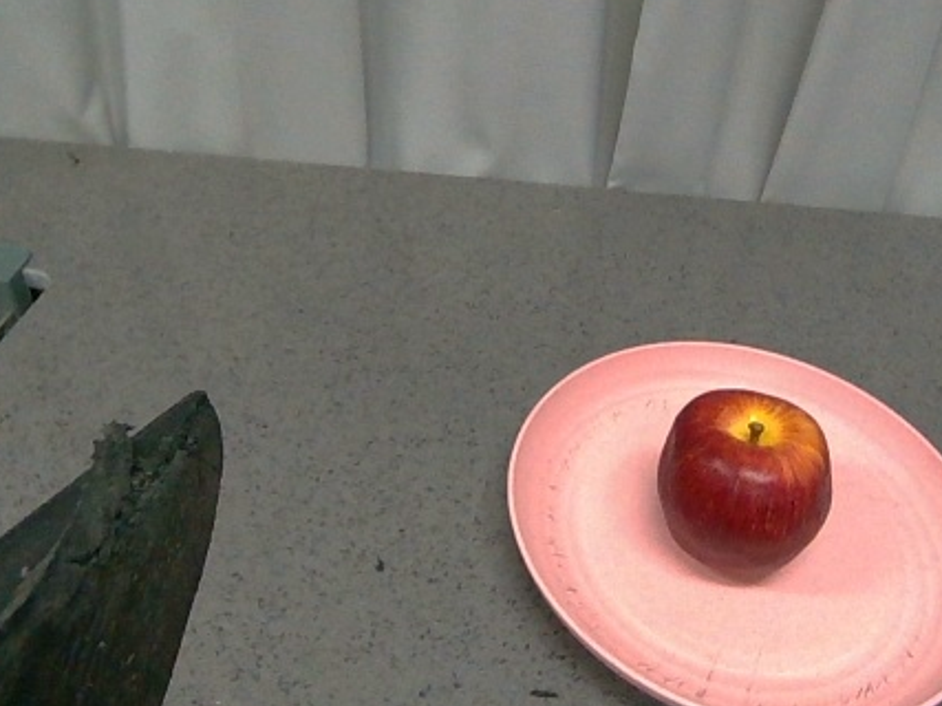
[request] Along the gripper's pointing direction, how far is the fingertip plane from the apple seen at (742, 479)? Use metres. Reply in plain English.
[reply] Only counting the approach direction, the apple seen at (742, 479) is forward of the fingertip plane by 0.195 metres.
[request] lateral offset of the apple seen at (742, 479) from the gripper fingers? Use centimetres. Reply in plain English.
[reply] Seen from the wrist camera, the apple seen at (742, 479) is offset from the fingertips by 9.3 centimetres to the right.
